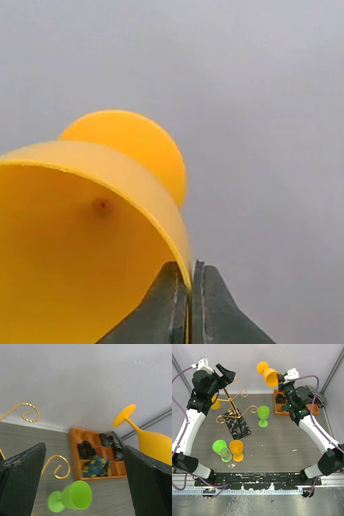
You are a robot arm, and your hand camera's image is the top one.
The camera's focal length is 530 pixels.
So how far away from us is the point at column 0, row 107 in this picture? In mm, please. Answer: about 568 millimetres
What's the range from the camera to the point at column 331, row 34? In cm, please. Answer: about 42.0 centimetres
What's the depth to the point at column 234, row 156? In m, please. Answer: about 0.490 metres
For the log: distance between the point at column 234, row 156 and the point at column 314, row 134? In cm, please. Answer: about 7.6 centimetres
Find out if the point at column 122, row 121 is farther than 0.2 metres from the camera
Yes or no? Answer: yes
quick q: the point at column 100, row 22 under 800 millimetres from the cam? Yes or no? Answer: yes
